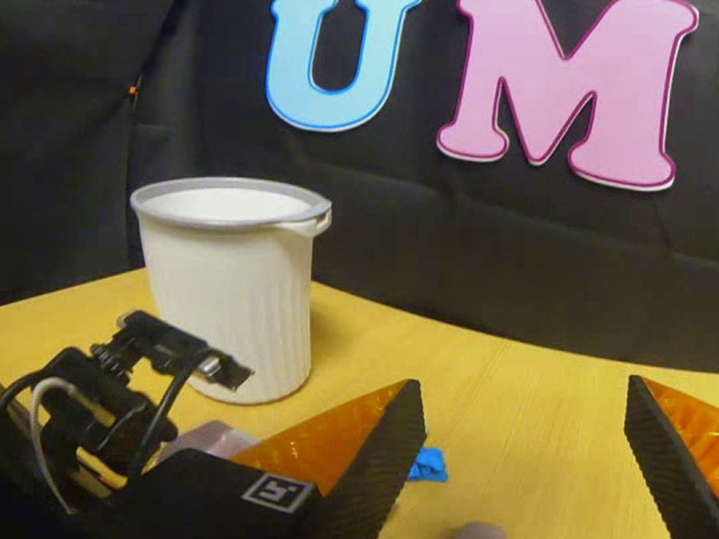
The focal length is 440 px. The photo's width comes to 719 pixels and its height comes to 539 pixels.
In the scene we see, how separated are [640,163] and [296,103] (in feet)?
1.891

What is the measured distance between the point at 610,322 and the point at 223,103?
2.839ft

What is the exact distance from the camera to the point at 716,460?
0.220 feet

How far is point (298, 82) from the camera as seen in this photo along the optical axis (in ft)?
2.273

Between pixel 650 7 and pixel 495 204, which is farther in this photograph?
pixel 495 204

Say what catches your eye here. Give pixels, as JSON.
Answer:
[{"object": "blue scrap", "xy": [428, 466]}]

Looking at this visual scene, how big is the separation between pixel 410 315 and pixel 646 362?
1.289ft

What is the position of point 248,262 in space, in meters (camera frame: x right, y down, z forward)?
(-0.108, -0.005, 0.405)

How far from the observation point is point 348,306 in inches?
29.34

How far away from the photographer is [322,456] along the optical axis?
10.7cm

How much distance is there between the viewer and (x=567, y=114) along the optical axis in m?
0.452

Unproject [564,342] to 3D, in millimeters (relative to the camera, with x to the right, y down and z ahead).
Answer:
(299, 134, 585)

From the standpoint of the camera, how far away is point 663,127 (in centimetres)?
38.6

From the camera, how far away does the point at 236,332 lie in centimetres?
43.5

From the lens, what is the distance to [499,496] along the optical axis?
0.344 meters

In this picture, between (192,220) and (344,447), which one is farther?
(192,220)

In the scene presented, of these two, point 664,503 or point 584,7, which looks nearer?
point 664,503

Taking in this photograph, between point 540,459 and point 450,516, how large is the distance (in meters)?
0.131
